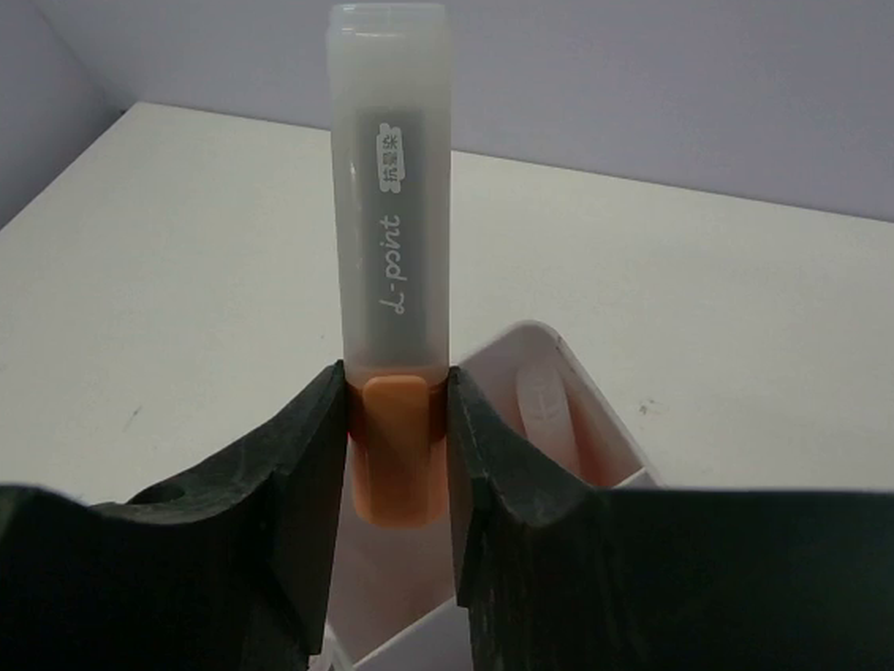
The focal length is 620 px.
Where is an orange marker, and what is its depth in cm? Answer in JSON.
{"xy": [391, 54], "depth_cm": 11.1}
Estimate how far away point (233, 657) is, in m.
0.067
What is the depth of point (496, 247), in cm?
38.3
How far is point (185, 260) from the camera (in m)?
0.461
